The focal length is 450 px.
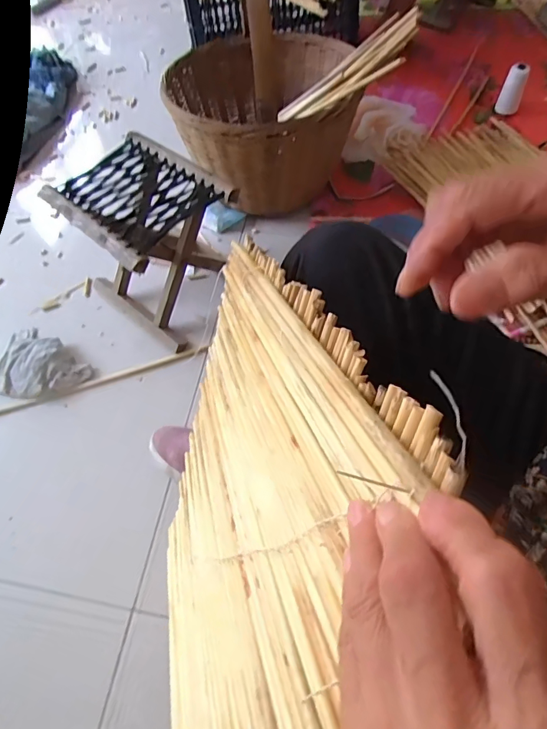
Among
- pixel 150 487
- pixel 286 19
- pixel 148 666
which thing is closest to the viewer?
pixel 148 666

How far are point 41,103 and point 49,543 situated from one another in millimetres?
1161

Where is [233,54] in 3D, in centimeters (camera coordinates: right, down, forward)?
(-9.3, -72.3, 104.2)

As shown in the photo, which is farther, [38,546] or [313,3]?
[313,3]

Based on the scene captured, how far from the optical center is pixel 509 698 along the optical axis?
11.6cm

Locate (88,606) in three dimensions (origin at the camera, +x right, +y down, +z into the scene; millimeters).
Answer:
(-282, 368, 680)

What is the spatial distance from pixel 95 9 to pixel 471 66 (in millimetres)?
1268

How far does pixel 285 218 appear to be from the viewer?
1010 mm

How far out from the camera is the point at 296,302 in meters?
0.352

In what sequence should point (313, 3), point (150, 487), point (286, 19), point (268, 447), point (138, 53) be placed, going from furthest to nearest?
point (138, 53)
point (286, 19)
point (313, 3)
point (150, 487)
point (268, 447)

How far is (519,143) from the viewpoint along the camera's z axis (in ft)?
3.497

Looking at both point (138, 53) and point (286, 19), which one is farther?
point (138, 53)

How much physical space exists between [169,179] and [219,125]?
0.469ft

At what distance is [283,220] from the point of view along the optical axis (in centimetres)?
101.0

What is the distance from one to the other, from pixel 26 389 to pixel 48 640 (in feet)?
1.382

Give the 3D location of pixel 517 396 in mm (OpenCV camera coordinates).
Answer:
(238, 31, 435)

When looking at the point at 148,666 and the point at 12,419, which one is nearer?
the point at 148,666

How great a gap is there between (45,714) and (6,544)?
24.9 centimetres

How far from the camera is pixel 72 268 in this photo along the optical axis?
1001 mm

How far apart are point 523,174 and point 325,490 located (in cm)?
18.0

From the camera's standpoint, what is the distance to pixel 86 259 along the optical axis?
1006 mm

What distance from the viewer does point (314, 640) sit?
9.52 inches

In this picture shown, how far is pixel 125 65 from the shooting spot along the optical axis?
4.479ft
